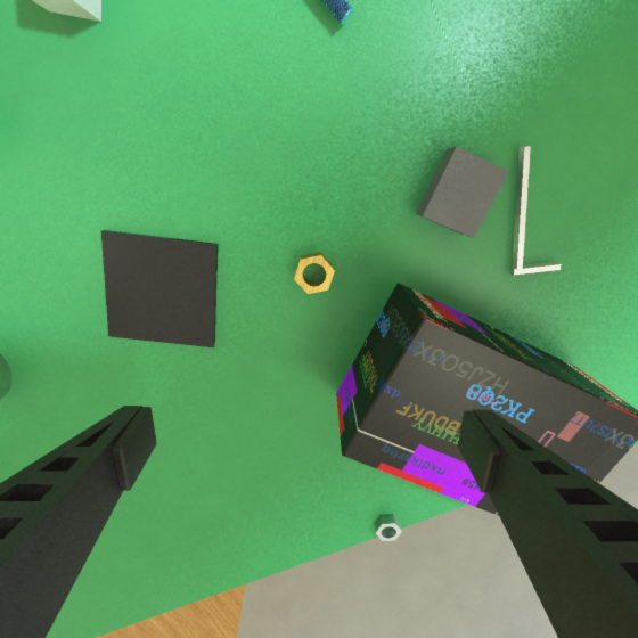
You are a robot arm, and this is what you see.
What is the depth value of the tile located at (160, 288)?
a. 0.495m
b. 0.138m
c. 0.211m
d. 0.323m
c.
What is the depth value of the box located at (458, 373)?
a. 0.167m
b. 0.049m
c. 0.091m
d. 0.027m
a.
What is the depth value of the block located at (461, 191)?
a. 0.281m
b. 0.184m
b.
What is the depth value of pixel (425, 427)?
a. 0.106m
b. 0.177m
b.
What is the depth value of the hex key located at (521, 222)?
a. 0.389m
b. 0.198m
b.
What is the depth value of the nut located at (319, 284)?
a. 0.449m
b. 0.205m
b.
